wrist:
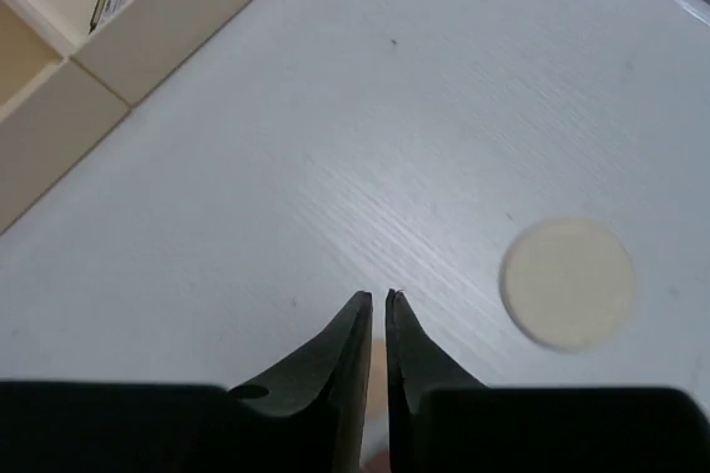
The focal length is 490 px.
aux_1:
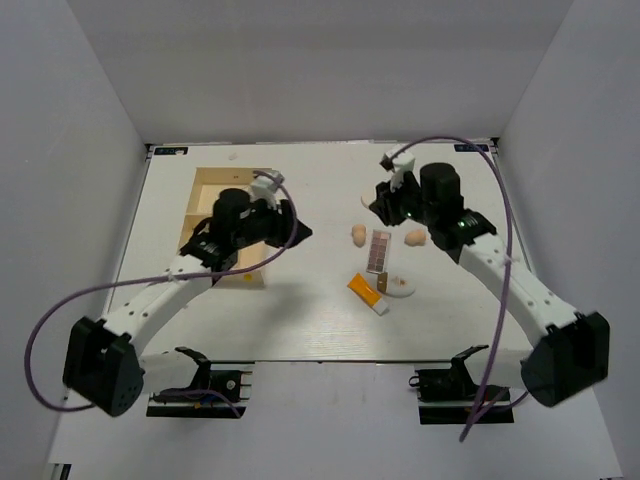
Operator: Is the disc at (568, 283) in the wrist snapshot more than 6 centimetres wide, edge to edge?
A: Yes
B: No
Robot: A
